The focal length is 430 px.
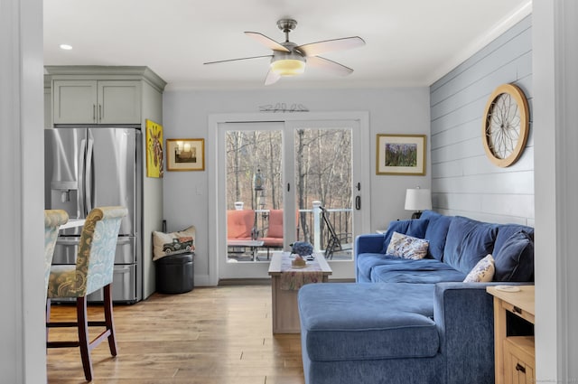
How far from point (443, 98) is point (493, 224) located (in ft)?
6.64

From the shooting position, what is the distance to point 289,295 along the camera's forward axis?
343 centimetres

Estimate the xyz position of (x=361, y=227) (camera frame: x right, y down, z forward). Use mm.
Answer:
(905, 438, 5367)

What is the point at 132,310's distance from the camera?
4.25 m

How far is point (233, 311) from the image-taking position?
13.6 ft

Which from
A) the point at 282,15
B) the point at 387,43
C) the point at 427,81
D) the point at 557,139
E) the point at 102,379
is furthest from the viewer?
the point at 427,81

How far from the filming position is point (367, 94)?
5.36 metres

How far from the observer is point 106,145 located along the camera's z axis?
4.42 m

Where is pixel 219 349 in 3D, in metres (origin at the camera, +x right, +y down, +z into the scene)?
(-0.51, 1.14, 3.13)

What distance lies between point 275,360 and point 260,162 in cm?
298

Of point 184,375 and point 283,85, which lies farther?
point 283,85

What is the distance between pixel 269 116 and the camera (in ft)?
17.5

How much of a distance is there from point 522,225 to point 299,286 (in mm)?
1687

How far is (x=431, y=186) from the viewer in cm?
530

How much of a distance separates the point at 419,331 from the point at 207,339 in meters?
1.81

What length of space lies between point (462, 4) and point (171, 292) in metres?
3.97

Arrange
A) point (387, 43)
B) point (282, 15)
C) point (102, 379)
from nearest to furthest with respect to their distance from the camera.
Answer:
point (102, 379)
point (282, 15)
point (387, 43)

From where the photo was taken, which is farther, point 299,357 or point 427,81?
point 427,81

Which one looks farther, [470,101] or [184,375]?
[470,101]

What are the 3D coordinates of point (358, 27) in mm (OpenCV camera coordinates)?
(577, -1355, 3555)

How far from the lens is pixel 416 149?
17.4 feet

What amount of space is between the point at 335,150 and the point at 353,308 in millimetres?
3251

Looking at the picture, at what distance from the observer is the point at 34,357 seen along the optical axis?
1022 millimetres
